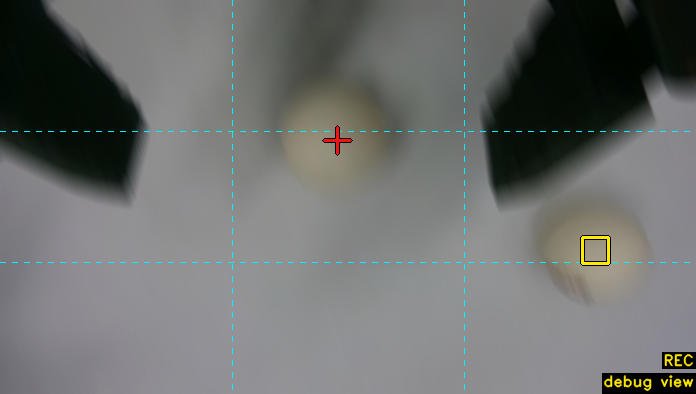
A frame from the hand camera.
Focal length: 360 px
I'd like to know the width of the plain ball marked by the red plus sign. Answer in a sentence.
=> It measures about 0.038 m.
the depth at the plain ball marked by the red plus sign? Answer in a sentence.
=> I'd say 0.118 m.
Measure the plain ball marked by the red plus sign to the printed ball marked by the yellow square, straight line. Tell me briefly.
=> Roughly 0.109 m.
